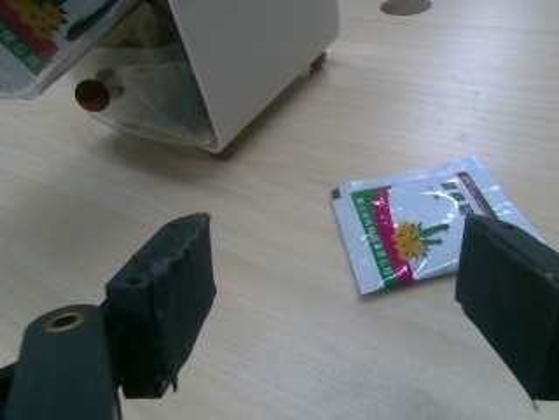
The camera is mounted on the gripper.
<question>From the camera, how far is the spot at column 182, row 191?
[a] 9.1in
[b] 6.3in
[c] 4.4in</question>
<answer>[a] 9.1in</answer>
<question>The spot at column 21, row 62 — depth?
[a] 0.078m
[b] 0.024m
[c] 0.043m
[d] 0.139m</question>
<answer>[d] 0.139m</answer>
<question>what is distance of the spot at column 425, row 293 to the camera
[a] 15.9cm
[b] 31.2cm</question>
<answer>[a] 15.9cm</answer>
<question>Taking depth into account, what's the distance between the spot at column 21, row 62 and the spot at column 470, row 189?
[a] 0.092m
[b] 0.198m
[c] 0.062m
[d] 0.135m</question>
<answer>[b] 0.198m</answer>
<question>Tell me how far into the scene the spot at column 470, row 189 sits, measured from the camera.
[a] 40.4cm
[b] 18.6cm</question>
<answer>[b] 18.6cm</answer>
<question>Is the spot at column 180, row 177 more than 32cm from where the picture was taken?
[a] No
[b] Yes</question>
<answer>[a] No</answer>
